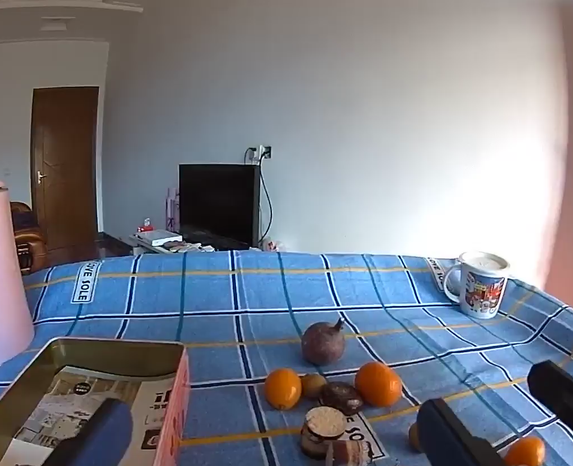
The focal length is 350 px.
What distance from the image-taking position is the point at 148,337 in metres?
0.391

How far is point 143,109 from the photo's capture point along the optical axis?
3018mm

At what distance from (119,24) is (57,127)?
147.8 cm

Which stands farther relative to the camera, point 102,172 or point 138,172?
point 102,172

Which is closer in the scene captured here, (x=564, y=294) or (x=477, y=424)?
(x=477, y=424)

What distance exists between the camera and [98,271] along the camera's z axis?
48.2cm

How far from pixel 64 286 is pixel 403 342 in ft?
1.659

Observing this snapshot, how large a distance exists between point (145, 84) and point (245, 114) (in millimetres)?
1640

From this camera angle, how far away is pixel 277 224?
192.4 cm

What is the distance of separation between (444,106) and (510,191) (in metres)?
0.419

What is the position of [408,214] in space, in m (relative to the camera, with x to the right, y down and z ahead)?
(0.513, -0.092, 1.401)

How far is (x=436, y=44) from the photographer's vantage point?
1192 mm

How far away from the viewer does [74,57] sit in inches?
135.12

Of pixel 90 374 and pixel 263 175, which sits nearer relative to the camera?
pixel 90 374

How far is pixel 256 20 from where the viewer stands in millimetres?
1868

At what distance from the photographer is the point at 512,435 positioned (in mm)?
233

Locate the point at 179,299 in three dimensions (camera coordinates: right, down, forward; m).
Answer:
(-0.154, 0.093, 0.473)

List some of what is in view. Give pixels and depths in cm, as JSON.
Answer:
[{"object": "pink tin", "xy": [164, 459], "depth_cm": 17.4}]
